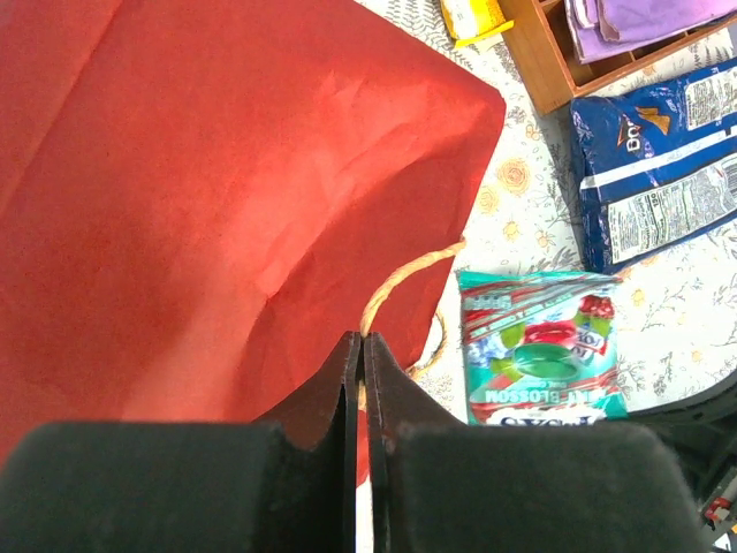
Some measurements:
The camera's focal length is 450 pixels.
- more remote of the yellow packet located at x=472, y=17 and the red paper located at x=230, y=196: The yellow packet
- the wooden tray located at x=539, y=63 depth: 42 centimeters
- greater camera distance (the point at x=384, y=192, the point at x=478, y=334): The point at x=478, y=334
